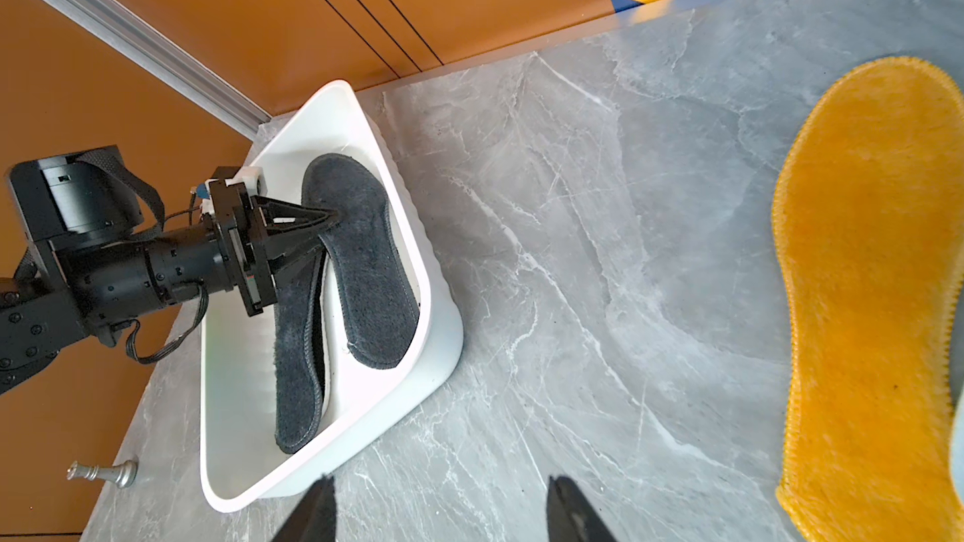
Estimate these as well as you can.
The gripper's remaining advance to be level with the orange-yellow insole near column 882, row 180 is 16.3 centimeters.
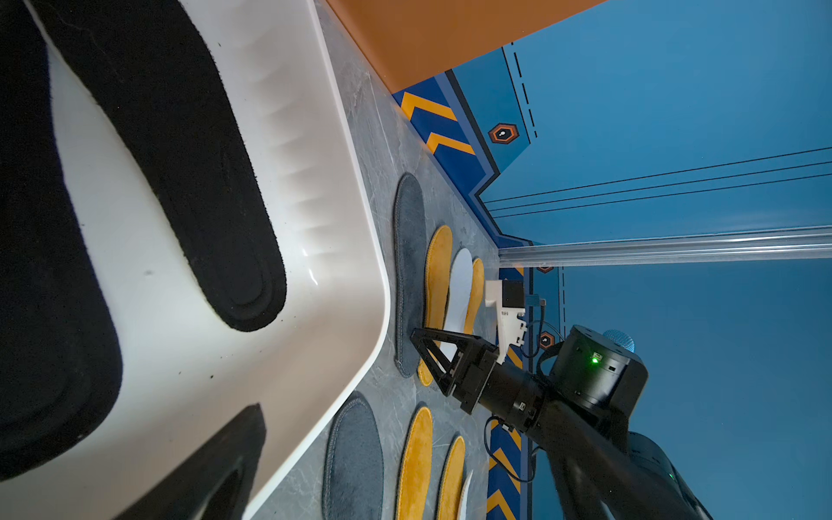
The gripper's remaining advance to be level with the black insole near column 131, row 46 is 12.7 centimeters.
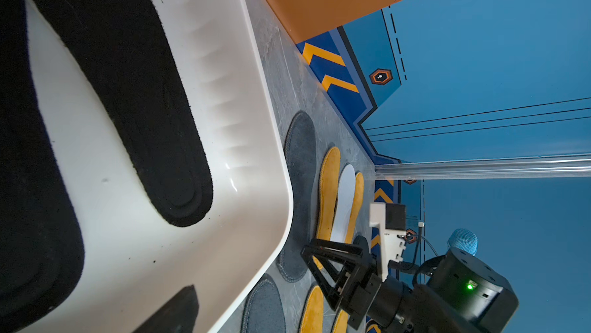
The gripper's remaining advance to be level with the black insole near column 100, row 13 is 12.5 centimeters.
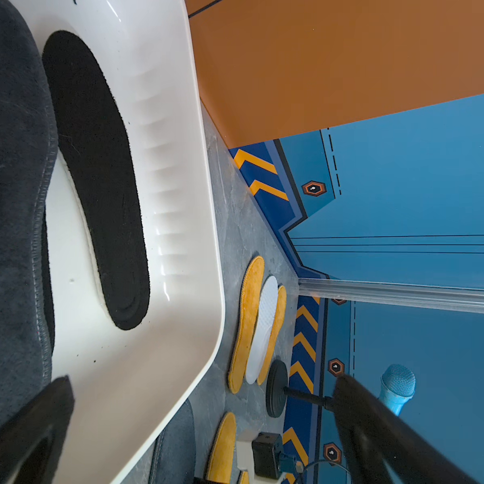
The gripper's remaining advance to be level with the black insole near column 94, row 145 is 17.6 centimeters.
